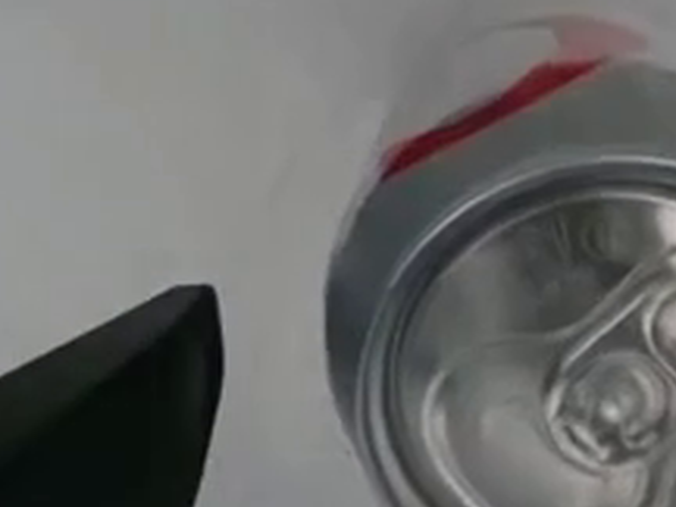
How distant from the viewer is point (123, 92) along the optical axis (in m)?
0.238

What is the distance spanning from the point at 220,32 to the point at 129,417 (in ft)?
0.516

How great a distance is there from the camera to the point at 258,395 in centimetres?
26.0

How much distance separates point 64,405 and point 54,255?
180mm

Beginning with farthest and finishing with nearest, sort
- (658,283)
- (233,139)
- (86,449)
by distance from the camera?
1. (233,139)
2. (658,283)
3. (86,449)

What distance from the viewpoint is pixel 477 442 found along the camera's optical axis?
11.9 cm

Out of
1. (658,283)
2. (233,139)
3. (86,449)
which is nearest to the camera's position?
(86,449)

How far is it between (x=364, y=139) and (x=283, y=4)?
3.5 cm

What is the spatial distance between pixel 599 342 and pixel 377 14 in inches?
5.01

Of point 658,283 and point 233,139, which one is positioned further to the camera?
point 233,139

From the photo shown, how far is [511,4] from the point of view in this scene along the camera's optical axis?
216mm

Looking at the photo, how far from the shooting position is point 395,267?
0.112 meters

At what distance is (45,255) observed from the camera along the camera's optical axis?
0.255 metres

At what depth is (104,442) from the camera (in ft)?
0.267

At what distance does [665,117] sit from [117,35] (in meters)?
0.152

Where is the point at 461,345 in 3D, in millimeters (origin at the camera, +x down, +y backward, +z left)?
(10, -115, -14)

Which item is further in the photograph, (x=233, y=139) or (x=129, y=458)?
(x=233, y=139)

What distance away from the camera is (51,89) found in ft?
0.787

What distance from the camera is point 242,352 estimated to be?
104 mm

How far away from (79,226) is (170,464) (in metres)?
0.165

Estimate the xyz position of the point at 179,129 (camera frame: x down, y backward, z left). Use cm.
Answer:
(-2.9, -23.9, 3.5)

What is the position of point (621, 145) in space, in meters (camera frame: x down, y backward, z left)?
(-0.012, -0.106, -0.031)
